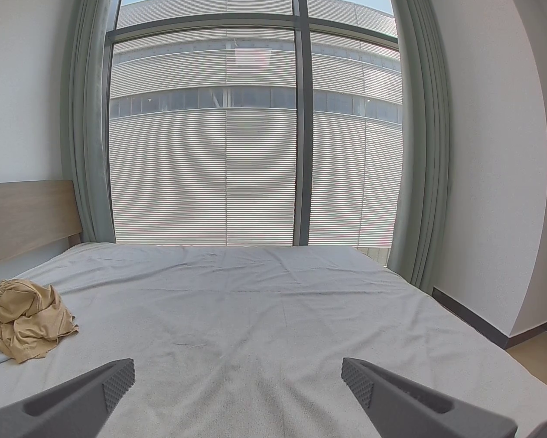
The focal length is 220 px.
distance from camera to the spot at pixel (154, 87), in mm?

1389 millimeters.

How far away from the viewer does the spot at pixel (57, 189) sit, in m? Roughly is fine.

1.06 meters.

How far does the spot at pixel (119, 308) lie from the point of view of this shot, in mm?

581 millimeters.

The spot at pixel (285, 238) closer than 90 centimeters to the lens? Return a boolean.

False

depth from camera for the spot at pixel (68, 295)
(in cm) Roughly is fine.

60 centimeters.

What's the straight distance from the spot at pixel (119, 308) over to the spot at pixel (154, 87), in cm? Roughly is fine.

154 centimeters.

